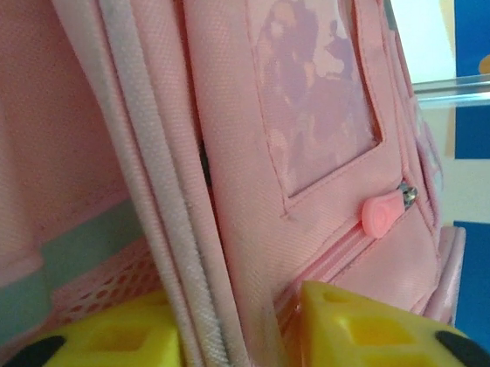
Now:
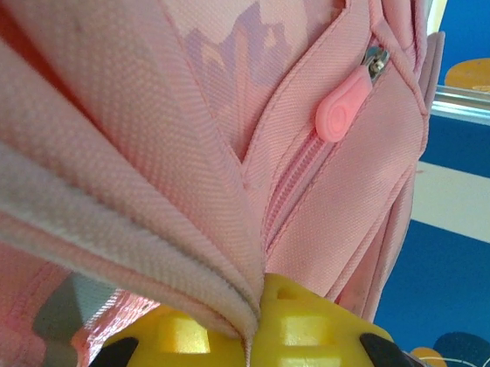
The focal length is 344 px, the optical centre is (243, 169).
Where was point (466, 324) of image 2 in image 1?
out of view
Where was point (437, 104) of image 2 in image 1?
[478, 93]
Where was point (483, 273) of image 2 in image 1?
out of view
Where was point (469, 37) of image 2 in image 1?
out of view
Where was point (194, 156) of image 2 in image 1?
out of view
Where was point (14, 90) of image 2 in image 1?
out of view
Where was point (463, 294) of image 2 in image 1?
out of view
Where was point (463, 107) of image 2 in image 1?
out of view
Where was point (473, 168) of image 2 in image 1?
out of view
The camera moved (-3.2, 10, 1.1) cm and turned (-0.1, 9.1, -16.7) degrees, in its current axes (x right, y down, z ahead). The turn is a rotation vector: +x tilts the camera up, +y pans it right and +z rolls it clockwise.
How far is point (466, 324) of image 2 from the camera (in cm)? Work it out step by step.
Match in image 1: out of view, so can't triangulate
Estimated depth ≈ 56.2 cm
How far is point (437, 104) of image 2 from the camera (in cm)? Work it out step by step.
Match in image 1: (478, 93)
Lens distortion: small
Without the rotation = (478, 93) rotated by (0.1, -9.1, 16.7) degrees = (416, 156)
Disparity in y = 156 - 104 = 52 px
Pixels from centre = 156 - 169 = -13 px
Depth = (focal length * move down - pixels from centre * move ahead) / disparity = (344 * 10 - (-13) * 1.1) / 52 = (3440 - (-14.3)) / 52 = 3454.3 / 52 = 66.4 cm
